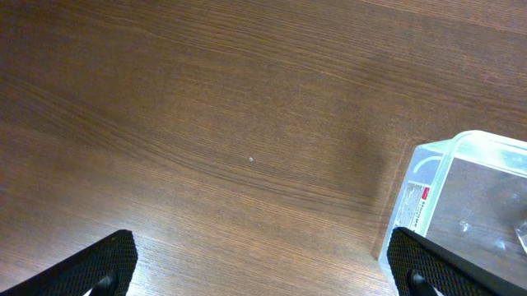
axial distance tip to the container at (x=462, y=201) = 7.6 inches
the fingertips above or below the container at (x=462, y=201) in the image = Below
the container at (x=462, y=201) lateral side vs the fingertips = Right
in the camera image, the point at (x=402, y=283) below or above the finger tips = Below
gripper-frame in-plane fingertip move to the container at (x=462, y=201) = Right 9.6 inches, down 5.1 inches
